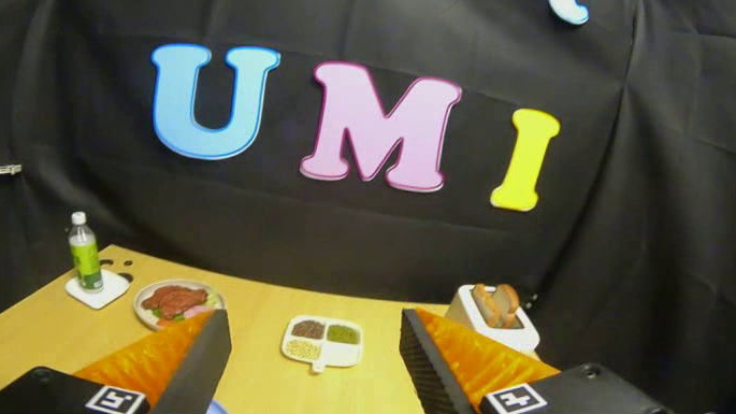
<question>How far into the scene is the wooden counter located at column 271, row 411, counting from the camera in m? A rough figure will do. Leave out the unit.</question>
<answer>0.46</answer>
<question>The white coaster located at column 99, row 290: less than 0.4m from camera?</question>
<answer>nope</answer>
<question>What distance is point column 499, row 46 from the camera at in m? A rough figure will do. Leave out the unit.</question>
<answer>0.77</answer>
<question>What depth would a depth sensor at the camera report for point column 474, row 277 in m? A rough figure will do. Leave out the unit.</question>
<answer>1.01</answer>
<question>How much distance separates the camera from the small divided dish located at column 322, row 341 in m? A rough figure will do. Leave out the unit.</question>
<answer>0.67</answer>
<question>How far back from the lens is point column 384, row 39 in m? A rough figure will do. Leave out the unit.</question>
<answer>0.74</answer>
<question>What is the true 3D distance from point column 474, row 277 to the wooden counter located at column 271, row 411 in m? A rough figure will do. Leave out the unit.</question>
<answer>0.73</answer>
<question>From the camera, how far is point column 345, row 93 in m? A rough figure will do. Leave out the unit.</question>
<answer>0.78</answer>
